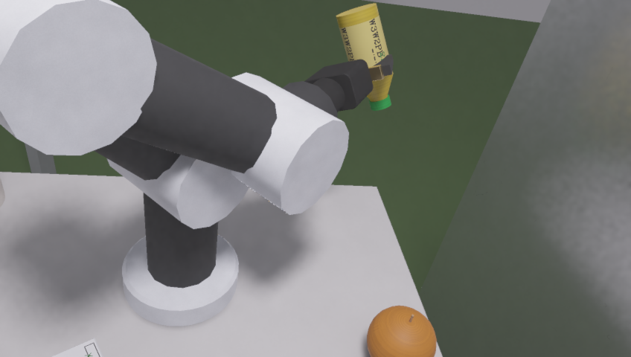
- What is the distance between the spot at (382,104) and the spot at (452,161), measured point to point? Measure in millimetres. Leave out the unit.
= 2021
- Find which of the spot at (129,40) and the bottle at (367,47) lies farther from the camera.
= bottle at (367,47)
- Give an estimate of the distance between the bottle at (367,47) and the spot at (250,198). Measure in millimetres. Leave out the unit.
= 273
